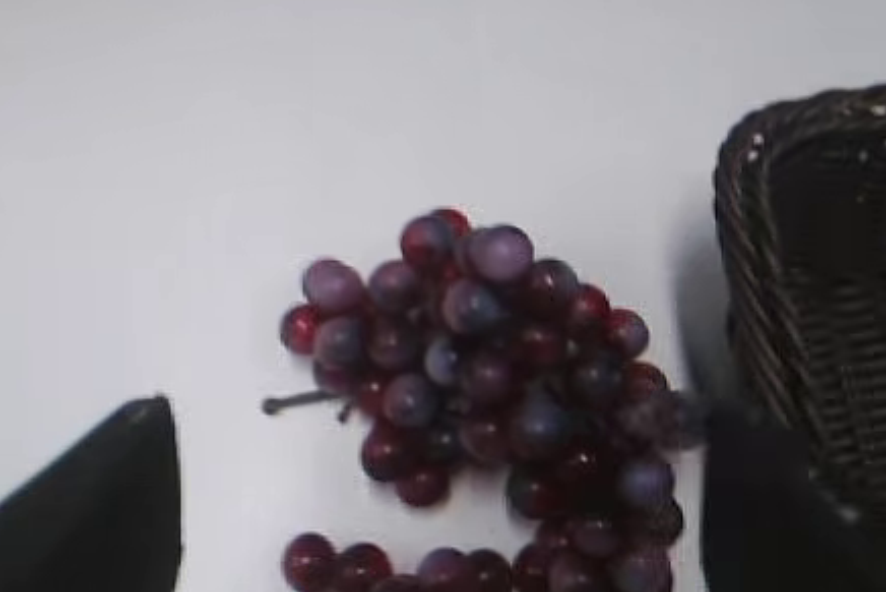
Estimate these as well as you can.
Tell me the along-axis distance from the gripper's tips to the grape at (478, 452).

18.6 centimetres.

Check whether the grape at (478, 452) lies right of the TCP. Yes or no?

Yes.

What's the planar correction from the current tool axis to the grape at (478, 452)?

Right 1.5 centimetres and down 12.3 centimetres.

